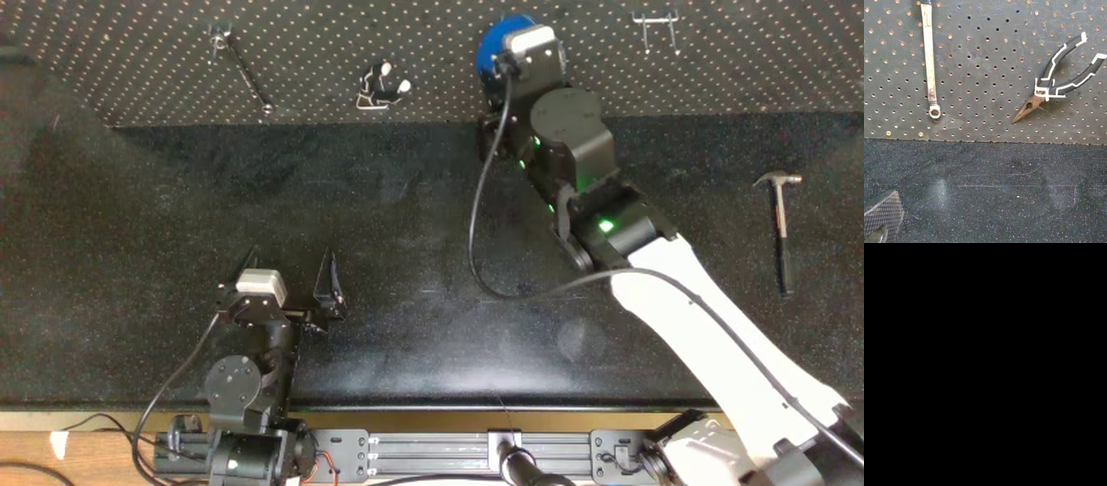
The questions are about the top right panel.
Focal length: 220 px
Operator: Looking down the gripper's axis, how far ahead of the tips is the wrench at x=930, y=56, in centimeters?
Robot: Ignoring sideways offset, the wrench at x=930, y=56 is ahead of the fingertips along the gripper's pointing direction by 23.5 cm.
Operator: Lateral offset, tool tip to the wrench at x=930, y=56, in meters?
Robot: The lateral move that lines the hand up with the wrench at x=930, y=56 is 0.115 m left.
